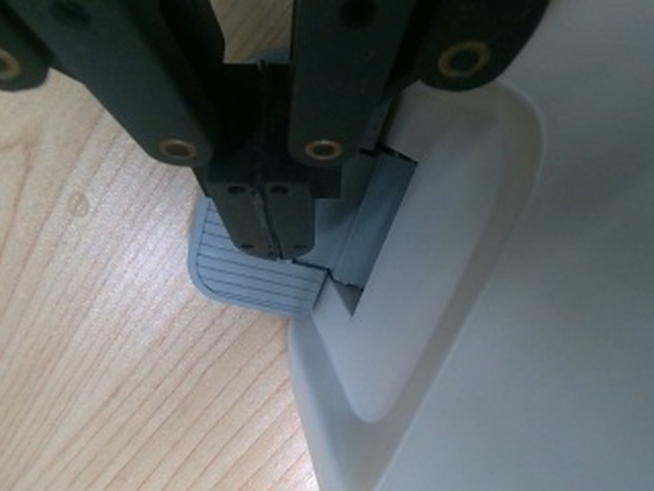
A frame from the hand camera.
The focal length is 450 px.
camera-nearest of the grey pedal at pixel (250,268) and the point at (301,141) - the point at (301,141)
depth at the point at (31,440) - 5.3 inches
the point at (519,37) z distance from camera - 2.1 inches
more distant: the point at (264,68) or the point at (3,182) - the point at (3,182)
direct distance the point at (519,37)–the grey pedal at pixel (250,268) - 3.4 inches
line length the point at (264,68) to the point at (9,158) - 2.8 inches
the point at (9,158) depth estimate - 4.1 inches
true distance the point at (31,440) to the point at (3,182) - 3.3 inches
